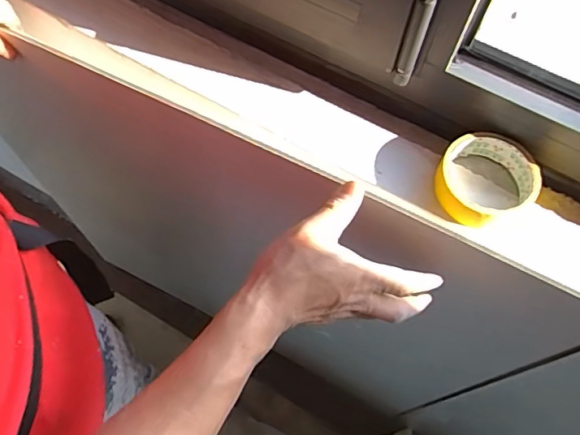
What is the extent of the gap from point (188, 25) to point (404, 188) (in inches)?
11.79

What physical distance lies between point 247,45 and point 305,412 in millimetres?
1016

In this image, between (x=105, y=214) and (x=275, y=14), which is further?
(x=105, y=214)

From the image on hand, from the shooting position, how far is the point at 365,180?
0.496 m

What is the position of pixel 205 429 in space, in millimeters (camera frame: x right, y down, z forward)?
(-60, 151, 366)

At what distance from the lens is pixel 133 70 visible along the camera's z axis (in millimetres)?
550

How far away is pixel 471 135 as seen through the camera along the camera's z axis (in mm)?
484

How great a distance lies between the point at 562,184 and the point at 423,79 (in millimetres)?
168

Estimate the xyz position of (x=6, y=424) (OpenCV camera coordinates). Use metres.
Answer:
(-0.198, 0.145, 0.361)

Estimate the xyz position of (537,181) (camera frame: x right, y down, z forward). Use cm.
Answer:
(22.4, -3.3, 46.7)

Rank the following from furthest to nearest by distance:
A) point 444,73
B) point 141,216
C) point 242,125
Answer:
point 141,216 → point 242,125 → point 444,73

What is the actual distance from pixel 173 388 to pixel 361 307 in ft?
0.561

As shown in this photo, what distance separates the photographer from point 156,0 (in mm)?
578

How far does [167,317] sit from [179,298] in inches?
2.43

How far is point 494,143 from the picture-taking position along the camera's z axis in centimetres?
48.9

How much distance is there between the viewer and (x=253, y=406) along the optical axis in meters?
1.289

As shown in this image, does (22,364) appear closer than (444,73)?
Yes

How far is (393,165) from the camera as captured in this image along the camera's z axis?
50.3 cm

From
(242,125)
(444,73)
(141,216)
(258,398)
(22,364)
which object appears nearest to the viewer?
(22,364)

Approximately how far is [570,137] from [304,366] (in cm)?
99.0

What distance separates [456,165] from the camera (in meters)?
0.505

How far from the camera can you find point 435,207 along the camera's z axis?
1.580ft

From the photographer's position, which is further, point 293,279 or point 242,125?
point 242,125
